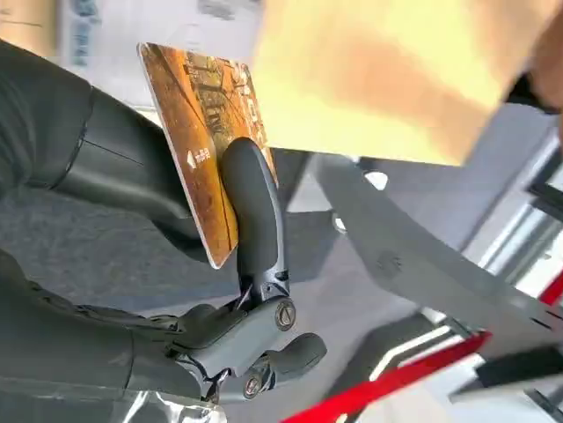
Say how far the point at [35, 219] is from the point at [340, 49].
A: 59.0 centimetres
B: 105.1 centimetres
C: 33.1 centimetres
Answer:
B
ok so the point at [35, 219] and the point at [340, 49], which one is further away from the camera in this shot
A: the point at [340, 49]
B: the point at [35, 219]
Answer:
B
What is the distance between the camera and the point at [410, 228]?
A: 138.2 centimetres
B: 74.2 centimetres
Answer:
A
Check whether the point at [411, 248] lies at a greater depth than the point at [478, 193].
A: No
B: Yes
Answer:
A
Does the gap between the lens and the point at [406, 122] exceed 110 centimetres?
A: Yes
B: No
Answer:
B
